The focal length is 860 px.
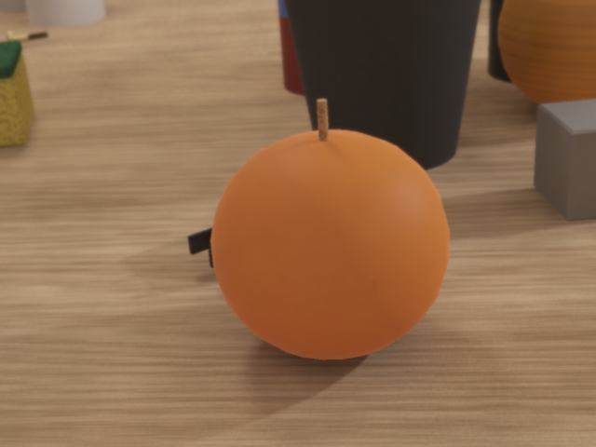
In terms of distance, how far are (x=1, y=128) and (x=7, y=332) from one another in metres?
0.18

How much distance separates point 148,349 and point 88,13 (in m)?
0.50

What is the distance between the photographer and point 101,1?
69.0cm

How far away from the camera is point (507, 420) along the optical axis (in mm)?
199

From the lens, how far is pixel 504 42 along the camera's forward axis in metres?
0.38

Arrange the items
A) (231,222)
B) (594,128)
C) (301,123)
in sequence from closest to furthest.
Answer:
1. (231,222)
2. (594,128)
3. (301,123)

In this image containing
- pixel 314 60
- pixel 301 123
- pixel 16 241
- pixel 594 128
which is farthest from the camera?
pixel 301 123

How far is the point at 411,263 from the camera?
7.89 inches

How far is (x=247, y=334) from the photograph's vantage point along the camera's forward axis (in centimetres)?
24.0

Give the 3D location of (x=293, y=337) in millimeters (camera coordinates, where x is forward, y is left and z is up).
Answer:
(206, 1, -27)

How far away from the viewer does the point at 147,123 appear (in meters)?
0.43

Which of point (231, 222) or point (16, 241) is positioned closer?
point (231, 222)

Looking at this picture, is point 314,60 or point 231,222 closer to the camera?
point 231,222

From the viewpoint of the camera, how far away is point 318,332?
0.665 feet

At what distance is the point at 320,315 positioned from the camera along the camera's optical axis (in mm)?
199

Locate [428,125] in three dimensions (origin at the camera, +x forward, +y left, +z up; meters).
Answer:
(0.334, -0.051, 0.038)

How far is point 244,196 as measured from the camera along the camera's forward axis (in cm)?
20.6

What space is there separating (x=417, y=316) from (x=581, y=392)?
4.3 cm

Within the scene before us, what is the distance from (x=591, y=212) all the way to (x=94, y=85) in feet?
1.03

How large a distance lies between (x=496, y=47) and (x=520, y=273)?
0.720 ft

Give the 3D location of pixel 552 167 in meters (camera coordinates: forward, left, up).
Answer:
(0.299, -0.089, 0.020)

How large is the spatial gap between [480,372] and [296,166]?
7.0 centimetres

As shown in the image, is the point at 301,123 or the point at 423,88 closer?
the point at 423,88
